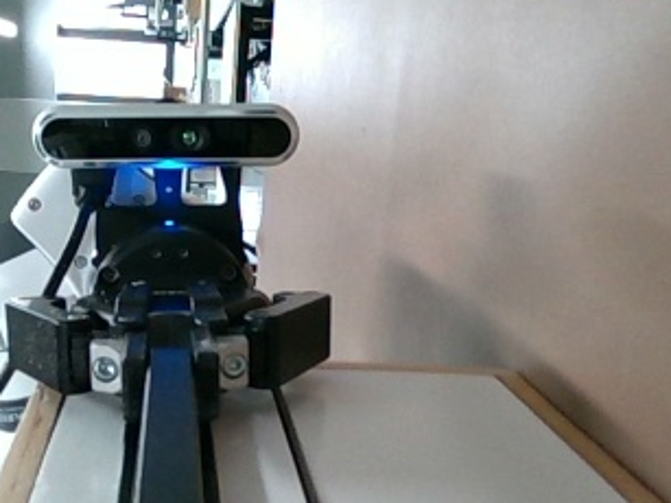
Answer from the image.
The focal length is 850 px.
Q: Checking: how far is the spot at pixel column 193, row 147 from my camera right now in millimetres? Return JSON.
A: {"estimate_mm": 347}
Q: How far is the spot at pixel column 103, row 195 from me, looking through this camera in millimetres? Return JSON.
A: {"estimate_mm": 352}
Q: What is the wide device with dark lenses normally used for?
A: It is a camera, used to capture images of what is in front of it.
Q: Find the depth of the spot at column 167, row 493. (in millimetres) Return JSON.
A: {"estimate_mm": 171}
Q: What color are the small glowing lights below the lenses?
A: Blue
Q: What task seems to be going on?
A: No clear task is visible
